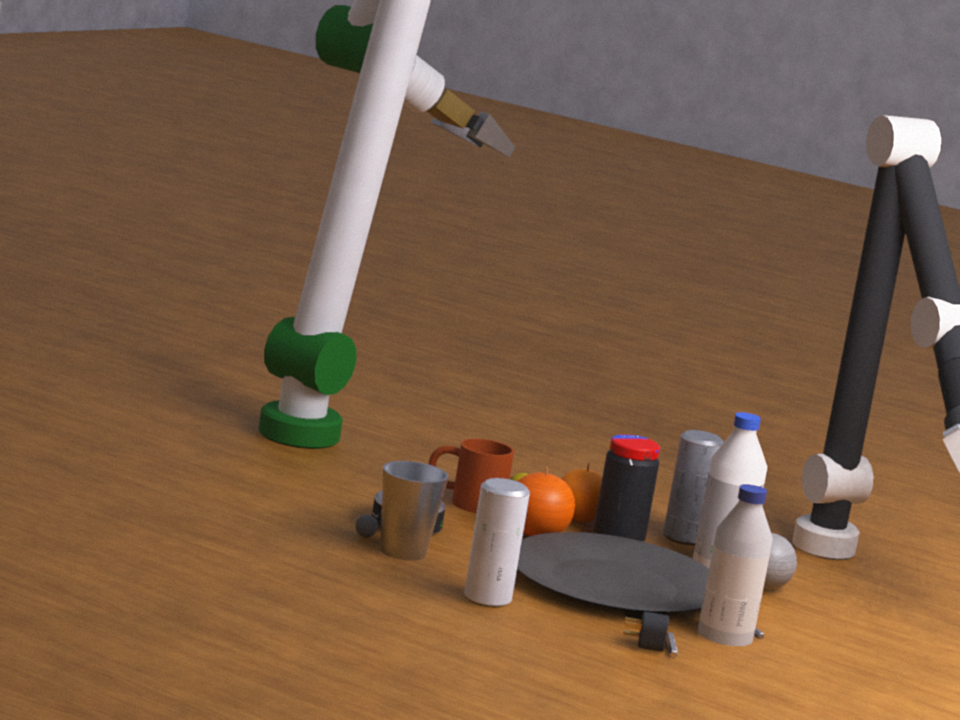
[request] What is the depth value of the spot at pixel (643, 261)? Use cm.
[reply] 460 cm
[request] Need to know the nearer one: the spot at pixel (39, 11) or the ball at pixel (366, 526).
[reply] the ball at pixel (366, 526)
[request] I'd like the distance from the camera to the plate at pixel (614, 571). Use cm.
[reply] 278 cm
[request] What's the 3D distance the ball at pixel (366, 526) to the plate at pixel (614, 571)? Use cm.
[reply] 29 cm
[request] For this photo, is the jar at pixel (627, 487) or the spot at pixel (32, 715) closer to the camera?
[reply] the spot at pixel (32, 715)
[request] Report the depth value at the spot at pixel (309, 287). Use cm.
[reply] 306 cm
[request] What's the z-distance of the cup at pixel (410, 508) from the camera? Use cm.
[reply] 269 cm
